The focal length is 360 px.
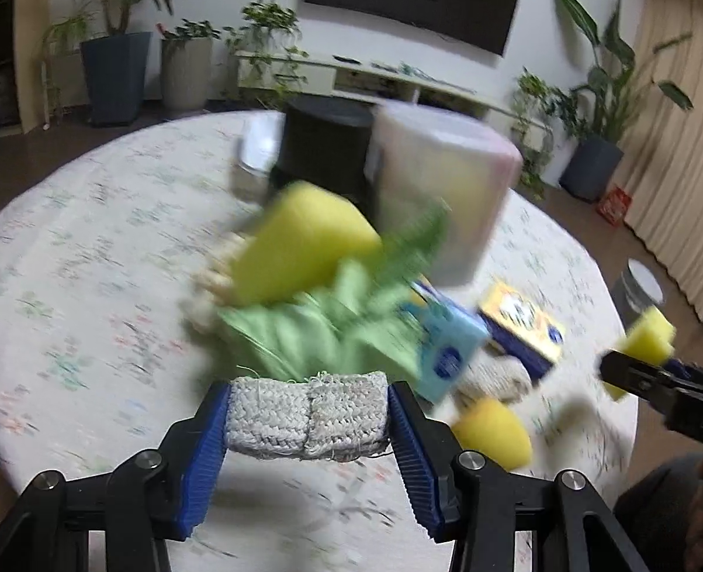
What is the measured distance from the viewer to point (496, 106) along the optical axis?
6.313 ft

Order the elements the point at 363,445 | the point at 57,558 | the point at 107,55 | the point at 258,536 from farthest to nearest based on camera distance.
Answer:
the point at 107,55, the point at 258,536, the point at 363,445, the point at 57,558

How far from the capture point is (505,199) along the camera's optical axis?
252 mm

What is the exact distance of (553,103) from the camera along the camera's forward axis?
6.583ft

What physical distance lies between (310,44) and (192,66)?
72.3cm

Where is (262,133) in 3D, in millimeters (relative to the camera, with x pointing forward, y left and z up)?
(436, 112, 203)

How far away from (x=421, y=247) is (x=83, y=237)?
0.856 feet

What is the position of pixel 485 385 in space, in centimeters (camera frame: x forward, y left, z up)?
(19.9, -8.1, -5.8)

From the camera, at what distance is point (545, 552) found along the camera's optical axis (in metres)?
0.05

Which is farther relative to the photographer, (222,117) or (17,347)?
(222,117)

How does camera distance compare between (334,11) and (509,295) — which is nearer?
(509,295)

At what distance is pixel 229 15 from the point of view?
1480 millimetres

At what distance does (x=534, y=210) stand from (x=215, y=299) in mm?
499

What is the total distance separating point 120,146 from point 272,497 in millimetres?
446

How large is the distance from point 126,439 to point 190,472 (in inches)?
4.52

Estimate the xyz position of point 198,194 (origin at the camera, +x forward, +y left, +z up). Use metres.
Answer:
(0.316, 0.144, 0.089)

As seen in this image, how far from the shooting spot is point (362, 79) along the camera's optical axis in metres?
1.96

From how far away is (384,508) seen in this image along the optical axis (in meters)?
0.15

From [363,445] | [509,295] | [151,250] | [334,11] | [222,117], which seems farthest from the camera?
[334,11]

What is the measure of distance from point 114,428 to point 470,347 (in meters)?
0.19

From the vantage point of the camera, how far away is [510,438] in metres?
0.16

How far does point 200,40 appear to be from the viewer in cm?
137.3

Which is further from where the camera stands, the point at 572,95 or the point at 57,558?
the point at 572,95
